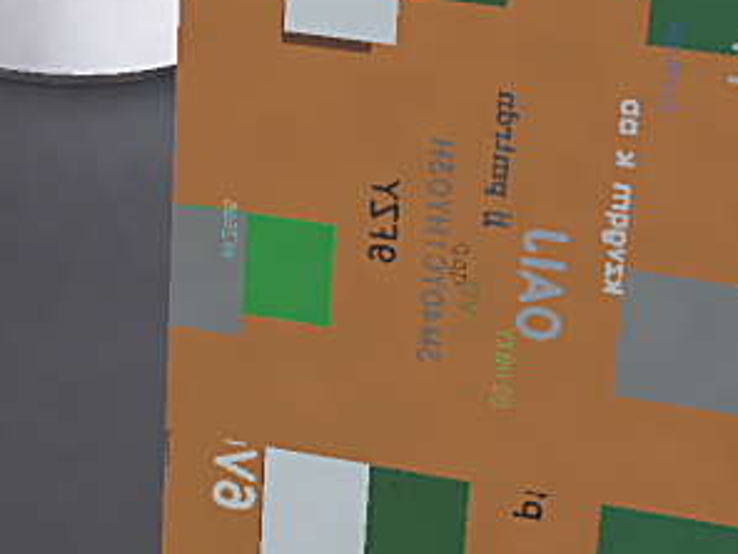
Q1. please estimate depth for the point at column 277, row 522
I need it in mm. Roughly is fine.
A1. Roughly 347 millimeters.

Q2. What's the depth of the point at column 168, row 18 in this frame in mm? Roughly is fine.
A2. Roughly 642 millimeters.

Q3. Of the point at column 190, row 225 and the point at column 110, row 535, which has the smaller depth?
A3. The point at column 190, row 225.

